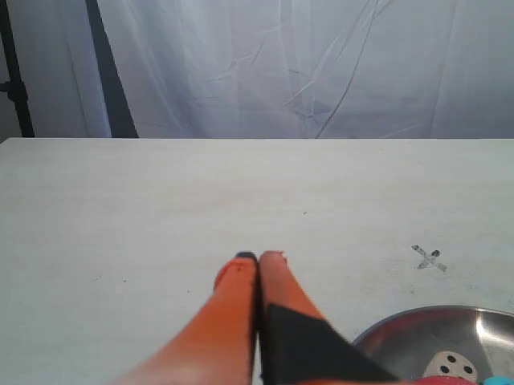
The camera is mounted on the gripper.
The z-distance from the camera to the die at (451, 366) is 27.1 centimetres.
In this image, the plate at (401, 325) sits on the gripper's right.
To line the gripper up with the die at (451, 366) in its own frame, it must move 14.5 centimetres down.
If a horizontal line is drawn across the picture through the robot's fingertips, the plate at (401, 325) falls below it.
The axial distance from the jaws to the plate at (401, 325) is 16.1 centimetres.
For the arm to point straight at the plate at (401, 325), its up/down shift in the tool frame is 15.7 centimetres down.
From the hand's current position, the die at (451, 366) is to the right.
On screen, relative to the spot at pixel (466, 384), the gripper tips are higher.
